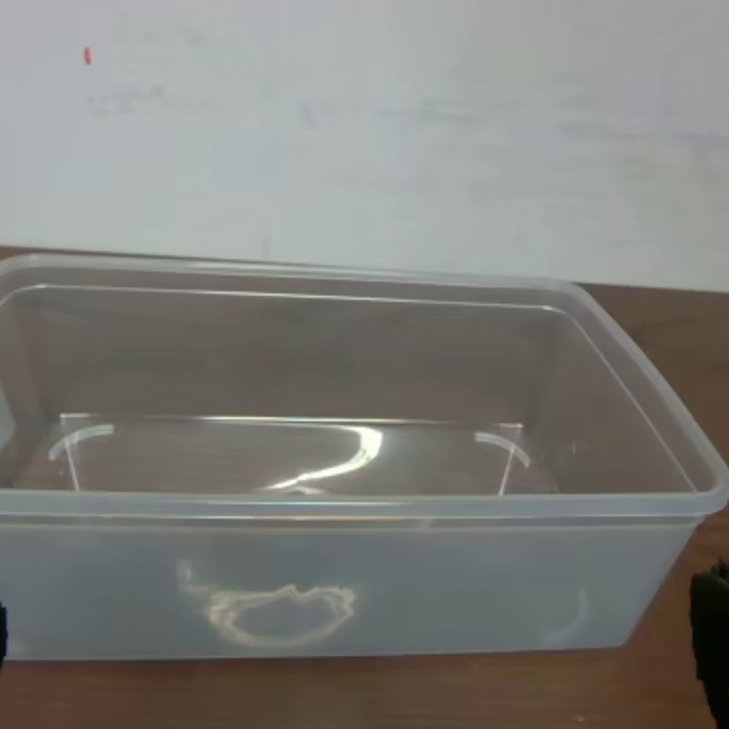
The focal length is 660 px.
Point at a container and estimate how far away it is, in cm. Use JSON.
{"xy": [252, 458], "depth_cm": 37.8}
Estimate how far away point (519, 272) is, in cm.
62.1
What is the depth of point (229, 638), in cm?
26.0
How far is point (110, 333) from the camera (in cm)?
36.2
